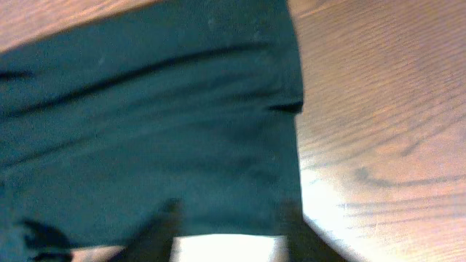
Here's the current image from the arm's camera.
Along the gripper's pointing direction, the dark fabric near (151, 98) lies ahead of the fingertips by nineteen centimetres.
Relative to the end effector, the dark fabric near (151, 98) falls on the left.
